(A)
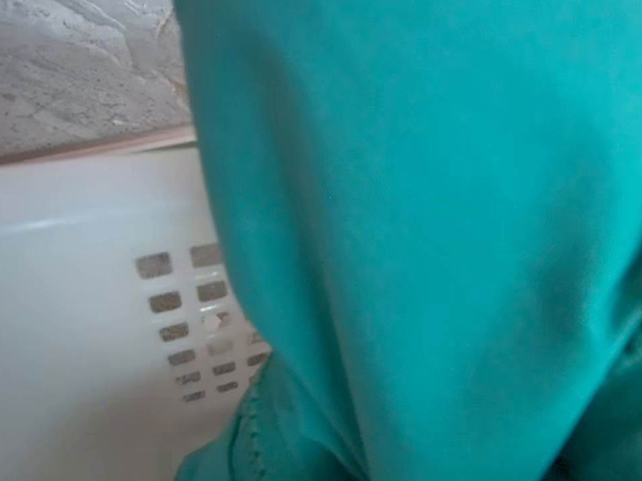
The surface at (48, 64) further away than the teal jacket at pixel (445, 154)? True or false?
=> True.
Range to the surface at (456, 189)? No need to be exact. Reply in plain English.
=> Approximately 5 cm.
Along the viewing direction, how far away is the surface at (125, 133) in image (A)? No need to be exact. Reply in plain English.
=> The depth is 21 cm.
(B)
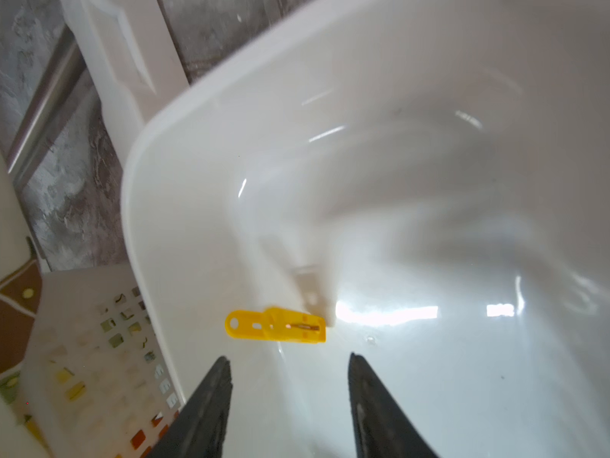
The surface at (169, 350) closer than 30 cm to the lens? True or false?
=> True.
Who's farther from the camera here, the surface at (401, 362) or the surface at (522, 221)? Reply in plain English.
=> The surface at (401, 362) is further.
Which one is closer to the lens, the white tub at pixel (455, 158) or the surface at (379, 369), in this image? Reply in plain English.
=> The white tub at pixel (455, 158), I think.
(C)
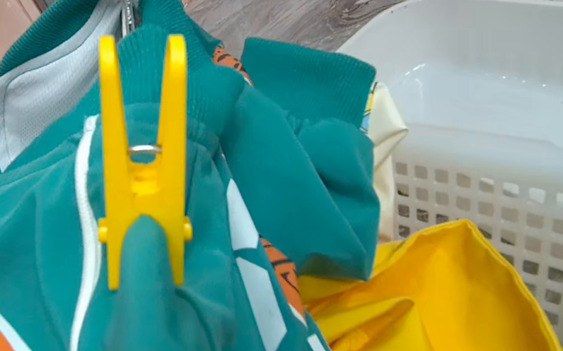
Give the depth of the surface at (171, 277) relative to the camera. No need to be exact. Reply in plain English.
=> About 8 cm.
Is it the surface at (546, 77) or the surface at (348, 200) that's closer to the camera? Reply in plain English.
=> That would be the surface at (348, 200).
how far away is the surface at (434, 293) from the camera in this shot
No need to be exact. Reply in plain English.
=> The camera is 26 cm from the surface at (434, 293).
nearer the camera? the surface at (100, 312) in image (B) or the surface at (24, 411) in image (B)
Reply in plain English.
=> I'd say the surface at (24, 411) in image (B).
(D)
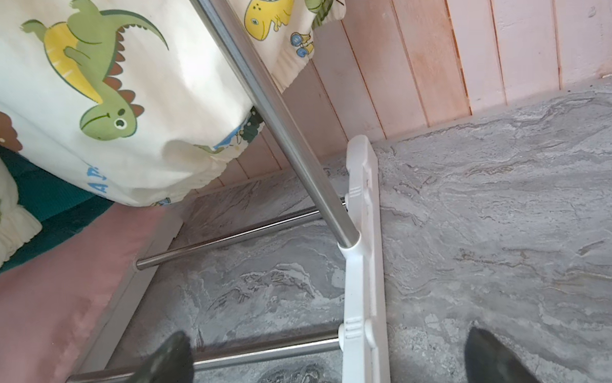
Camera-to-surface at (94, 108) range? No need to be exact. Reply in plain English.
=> Looks like 22 cm.
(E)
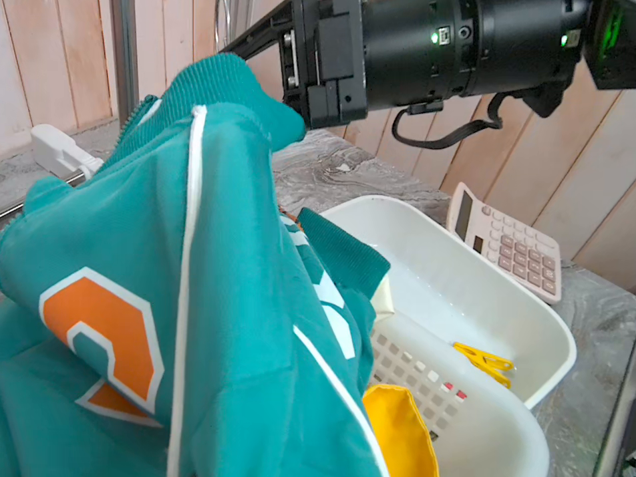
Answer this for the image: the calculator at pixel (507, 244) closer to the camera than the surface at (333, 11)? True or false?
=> False.
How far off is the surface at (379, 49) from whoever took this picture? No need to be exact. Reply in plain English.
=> Maybe 24 cm.
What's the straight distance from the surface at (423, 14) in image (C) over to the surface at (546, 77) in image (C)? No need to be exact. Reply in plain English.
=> Roughly 10 cm in a straight line.
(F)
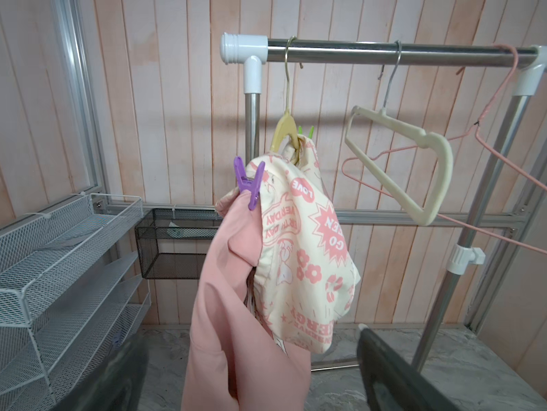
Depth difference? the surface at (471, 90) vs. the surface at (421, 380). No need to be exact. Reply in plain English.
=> by 57 cm
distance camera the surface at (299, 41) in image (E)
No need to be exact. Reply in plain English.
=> I'd estimate 24 cm.
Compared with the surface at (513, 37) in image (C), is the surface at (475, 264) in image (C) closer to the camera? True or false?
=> True.
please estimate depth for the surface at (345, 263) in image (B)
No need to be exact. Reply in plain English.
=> About 14 cm from the camera.
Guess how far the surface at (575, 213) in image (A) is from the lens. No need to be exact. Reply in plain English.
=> 5 cm or so.
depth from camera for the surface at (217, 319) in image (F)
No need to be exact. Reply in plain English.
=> It's about 18 cm away.
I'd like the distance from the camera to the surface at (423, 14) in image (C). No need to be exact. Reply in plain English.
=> Around 45 cm.
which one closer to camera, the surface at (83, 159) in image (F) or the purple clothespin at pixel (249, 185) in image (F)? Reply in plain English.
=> The purple clothespin at pixel (249, 185) in image (F) is closest.
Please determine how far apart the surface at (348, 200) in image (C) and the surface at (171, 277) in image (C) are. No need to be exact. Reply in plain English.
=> I get 14 cm.
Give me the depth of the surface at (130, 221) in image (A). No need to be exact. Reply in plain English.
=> About 10 cm from the camera.
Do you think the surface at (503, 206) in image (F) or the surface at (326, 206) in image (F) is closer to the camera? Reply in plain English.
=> The surface at (326, 206) in image (F) is nearer the lens.
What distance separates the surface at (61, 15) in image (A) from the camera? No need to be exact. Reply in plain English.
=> Looks like 23 cm.
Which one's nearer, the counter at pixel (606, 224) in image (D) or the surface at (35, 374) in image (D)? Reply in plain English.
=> Pretty sure it's the counter at pixel (606, 224) in image (D).
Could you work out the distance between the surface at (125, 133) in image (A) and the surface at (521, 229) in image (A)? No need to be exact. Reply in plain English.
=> Straight line: 19 cm.
